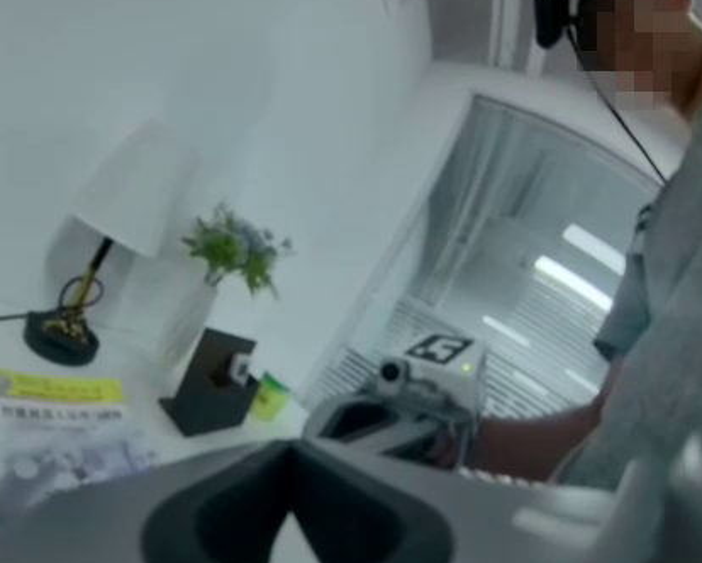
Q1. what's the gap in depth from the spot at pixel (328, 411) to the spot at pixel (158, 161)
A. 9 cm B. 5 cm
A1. A. 9 cm

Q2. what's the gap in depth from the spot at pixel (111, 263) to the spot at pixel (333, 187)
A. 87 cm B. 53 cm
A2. B. 53 cm

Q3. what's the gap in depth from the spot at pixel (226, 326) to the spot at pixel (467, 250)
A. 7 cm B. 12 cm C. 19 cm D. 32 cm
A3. C. 19 cm

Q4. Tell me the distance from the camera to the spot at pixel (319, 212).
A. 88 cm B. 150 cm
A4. A. 88 cm

